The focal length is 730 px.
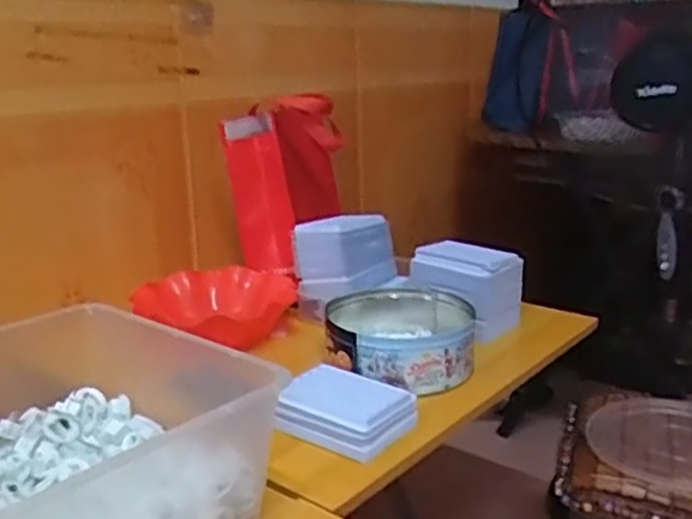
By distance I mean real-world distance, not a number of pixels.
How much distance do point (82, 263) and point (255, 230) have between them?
0.25m

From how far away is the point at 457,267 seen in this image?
0.96 m

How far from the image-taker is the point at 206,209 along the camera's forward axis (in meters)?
1.17

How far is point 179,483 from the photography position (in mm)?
586

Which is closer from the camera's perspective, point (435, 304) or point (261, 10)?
point (435, 304)

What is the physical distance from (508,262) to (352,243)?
0.700ft

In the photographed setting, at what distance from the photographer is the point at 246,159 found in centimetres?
100.2

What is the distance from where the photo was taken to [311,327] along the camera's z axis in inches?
40.41

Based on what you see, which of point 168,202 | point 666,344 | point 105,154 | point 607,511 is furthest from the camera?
point 666,344

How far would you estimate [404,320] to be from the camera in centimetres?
97.4

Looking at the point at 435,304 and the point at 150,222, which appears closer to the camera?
the point at 435,304

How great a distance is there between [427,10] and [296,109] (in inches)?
9.58

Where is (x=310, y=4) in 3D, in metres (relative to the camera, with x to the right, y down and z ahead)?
(-0.053, -0.379, 1.082)

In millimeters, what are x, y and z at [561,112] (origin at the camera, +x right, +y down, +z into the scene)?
(373, -255, 1259)

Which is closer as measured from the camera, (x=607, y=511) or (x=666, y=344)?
(x=607, y=511)

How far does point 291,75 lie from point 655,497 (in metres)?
0.85

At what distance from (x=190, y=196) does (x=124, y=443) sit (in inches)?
21.93

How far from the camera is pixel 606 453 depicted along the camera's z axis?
0.94 m

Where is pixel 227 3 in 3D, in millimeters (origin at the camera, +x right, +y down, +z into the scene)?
(-191, -414, 1175)

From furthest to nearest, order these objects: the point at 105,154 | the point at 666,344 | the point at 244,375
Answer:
the point at 666,344, the point at 105,154, the point at 244,375

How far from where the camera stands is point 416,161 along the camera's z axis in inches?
59.77

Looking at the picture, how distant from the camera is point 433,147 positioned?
60.34 inches

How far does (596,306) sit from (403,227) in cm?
54.8
